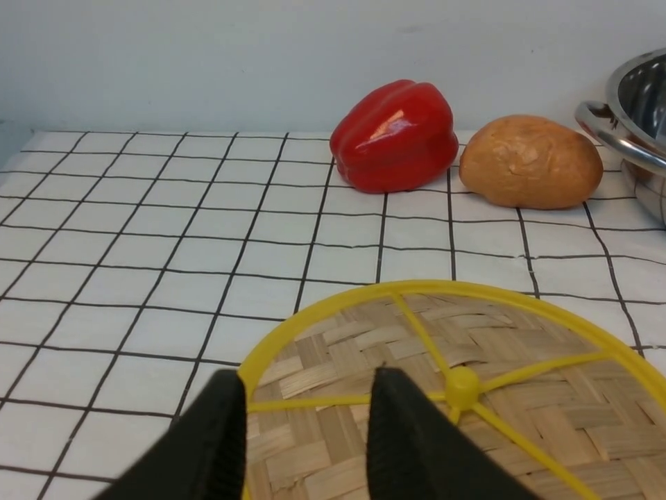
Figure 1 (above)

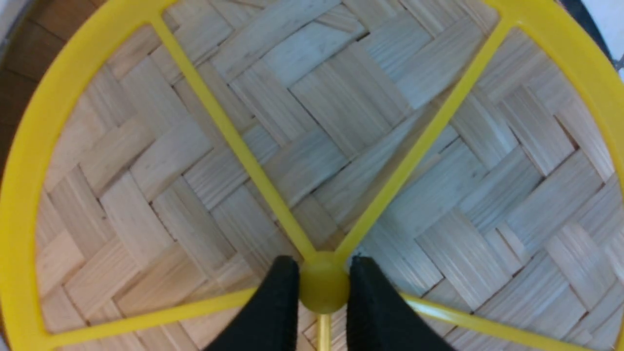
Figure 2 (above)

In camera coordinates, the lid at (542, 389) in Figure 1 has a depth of 28.9 cm.
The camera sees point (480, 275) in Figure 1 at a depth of 37.4 cm.
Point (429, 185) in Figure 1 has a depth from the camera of 45.3 cm.
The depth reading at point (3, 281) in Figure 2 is 12.5 cm.
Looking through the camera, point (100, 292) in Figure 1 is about 36.1 cm away.
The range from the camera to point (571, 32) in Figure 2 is 12.4 cm.
